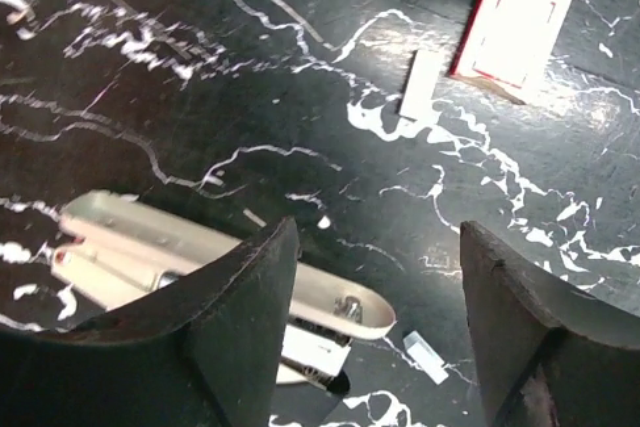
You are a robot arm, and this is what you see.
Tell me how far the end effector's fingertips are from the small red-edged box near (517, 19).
around 5.5 in
